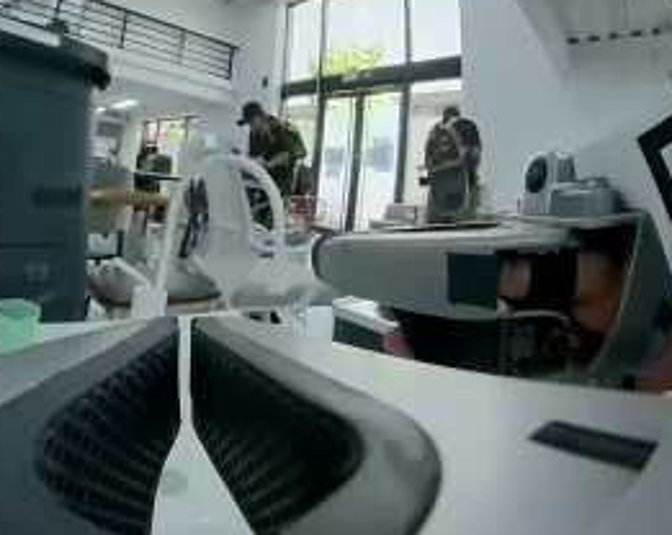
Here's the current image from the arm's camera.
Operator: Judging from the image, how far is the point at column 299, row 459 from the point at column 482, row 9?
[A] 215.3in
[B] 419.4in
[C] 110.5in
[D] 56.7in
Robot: A
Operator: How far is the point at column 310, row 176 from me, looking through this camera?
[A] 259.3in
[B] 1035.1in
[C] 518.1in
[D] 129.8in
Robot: A
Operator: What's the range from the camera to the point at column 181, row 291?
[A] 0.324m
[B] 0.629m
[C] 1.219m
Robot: C
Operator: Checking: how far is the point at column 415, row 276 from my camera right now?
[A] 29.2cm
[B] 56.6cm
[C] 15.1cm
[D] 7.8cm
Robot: C
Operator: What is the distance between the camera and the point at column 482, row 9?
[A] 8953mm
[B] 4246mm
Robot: B
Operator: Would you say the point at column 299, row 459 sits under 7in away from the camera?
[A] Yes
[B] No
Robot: A
